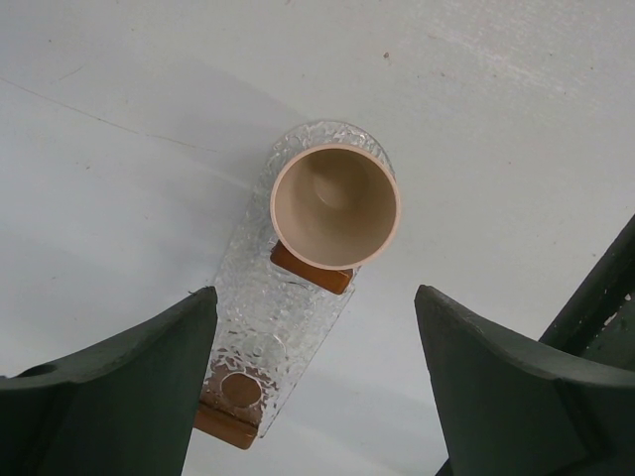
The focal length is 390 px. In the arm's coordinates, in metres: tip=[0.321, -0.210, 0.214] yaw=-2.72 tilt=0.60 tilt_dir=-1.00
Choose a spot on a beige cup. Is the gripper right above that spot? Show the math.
Beige cup: at (336, 207)
Going straight down, the gripper lands at: (341, 197)
Gap right in the picture ≈ -0.004 m
Gap up in the picture ≈ -0.009 m
Picture right, in the arm's axes = (cos(yaw), sin(yaw)) = (cos(-2.72), sin(-2.72)) = (-0.912, -0.409)
Picture up, in the arm's axes = (-sin(yaw), cos(yaw)) = (0.409, -0.912)
Move = gap right * picture right + gap up * picture up = -0.004 * (-0.912, -0.409) + (-0.009) * (0.409, -0.912) = (0.000, 0.010) m
New position = tip + move = (0.321, -0.210) + (0.000, 0.010) = (0.321, -0.200) m
Length of the move = sqrt(0.000^2 + 0.010^2) = 0.010 m
Lined up (within 0.02 m)? 0.010 < 0.02, so yes
